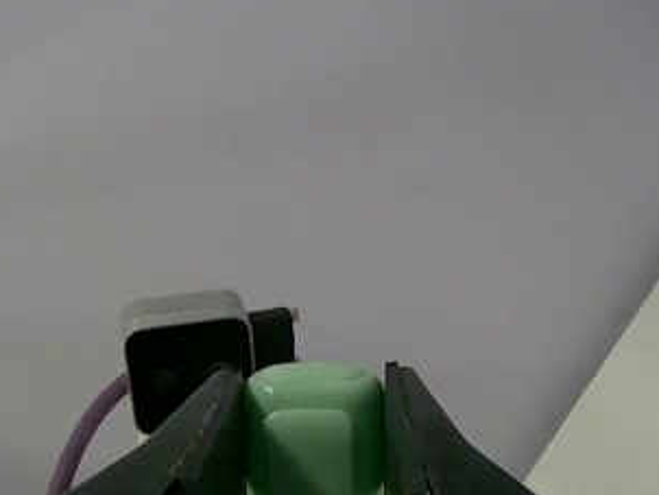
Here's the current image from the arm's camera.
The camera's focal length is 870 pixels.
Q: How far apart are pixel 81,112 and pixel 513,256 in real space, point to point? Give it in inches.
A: Around 14.9 in, point to point.
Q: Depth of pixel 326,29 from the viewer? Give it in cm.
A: It's 70.7 cm away.
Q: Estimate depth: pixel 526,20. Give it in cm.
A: Approximately 71.2 cm.
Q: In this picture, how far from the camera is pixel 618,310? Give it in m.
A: I'd estimate 0.749 m.
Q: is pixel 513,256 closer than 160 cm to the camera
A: Yes.
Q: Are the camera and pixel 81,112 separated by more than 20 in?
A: Yes.
